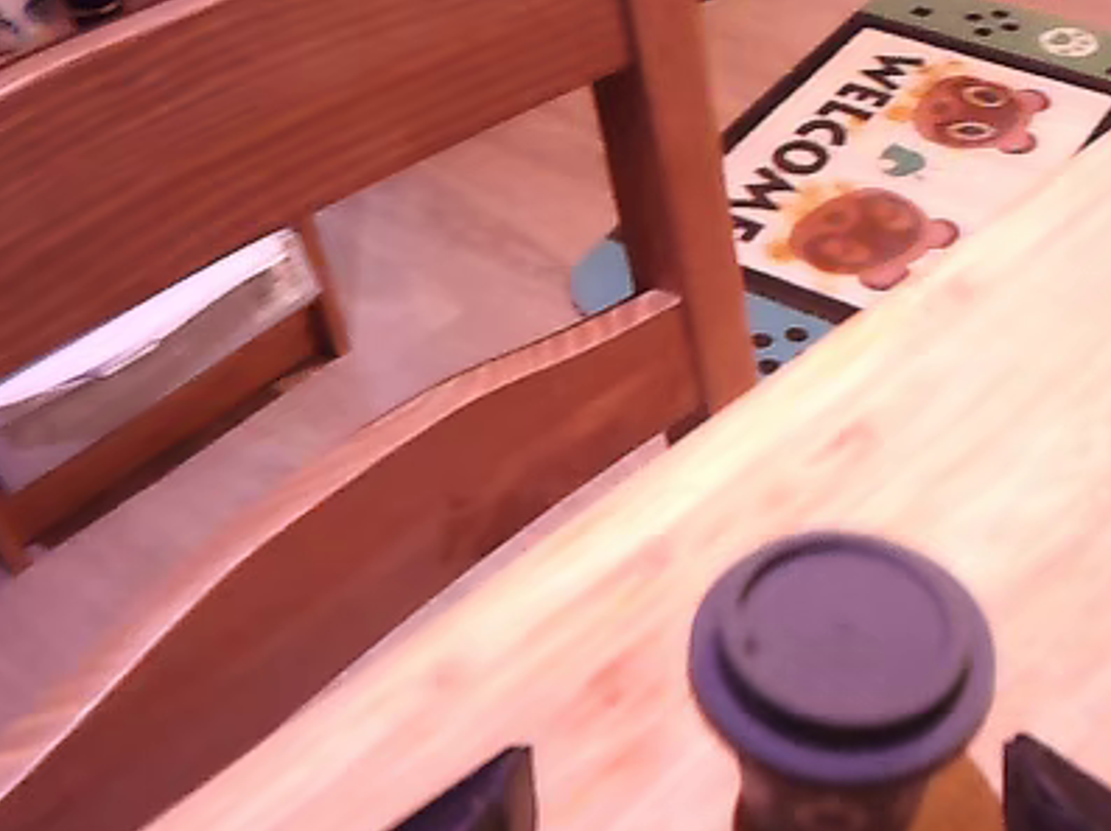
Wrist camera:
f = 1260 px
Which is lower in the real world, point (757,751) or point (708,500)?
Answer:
point (708,500)
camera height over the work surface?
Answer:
16.0 cm
